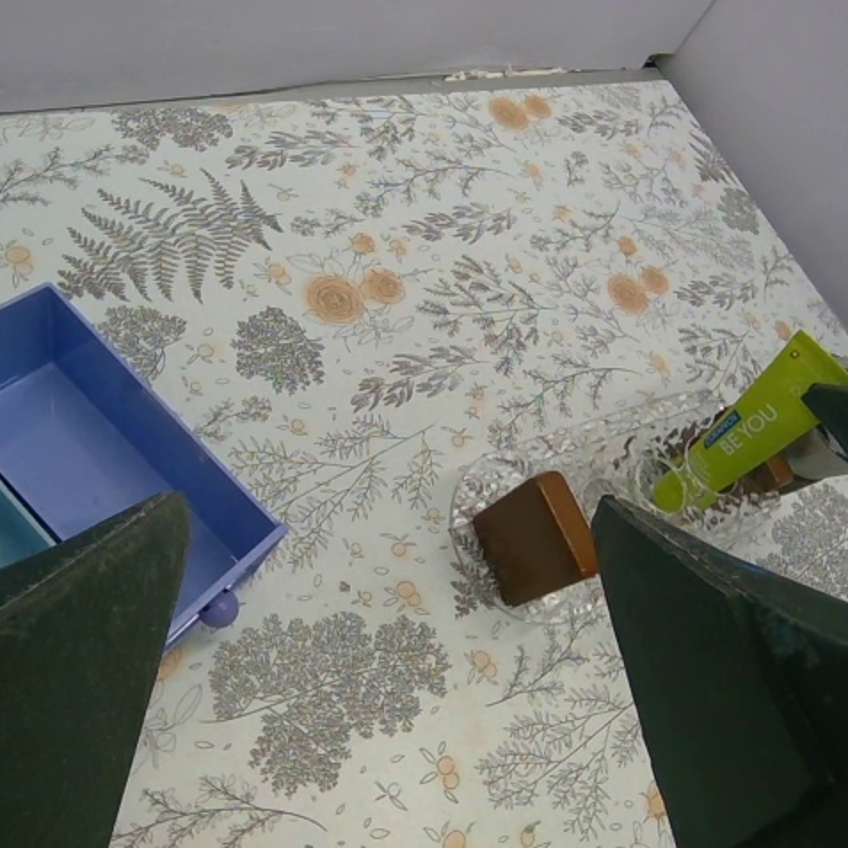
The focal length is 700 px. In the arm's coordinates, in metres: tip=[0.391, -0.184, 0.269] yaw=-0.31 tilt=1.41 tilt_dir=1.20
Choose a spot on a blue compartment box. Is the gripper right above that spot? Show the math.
Blue compartment box: pixel (82, 440)
Where the gripper would land: (220, 688)
Error right in the picture ~ -0.091 m
Error up in the picture ~ 0.119 m
Picture right, in the arm's axes = (cos(yaw), sin(yaw)) = (cos(-0.31), sin(-0.31)) = (0.952, -0.305)
Picture up, in the arm's axes = (-sin(yaw), cos(yaw)) = (0.305, 0.952)
Move = error right * picture right + error up * picture up = -0.091 * (0.952, -0.305) + 0.119 * (0.305, 0.952) = (-0.050, 0.141) m
Goal = tip + move = (0.391, -0.184) + (-0.050, 0.141) = (0.341, -0.043) m
Length of the move = sqrt((-0.050)**2 + 0.141**2) = 0.150 m
Lined up (within 0.02 m)? 0.150 >= 0.02, so no
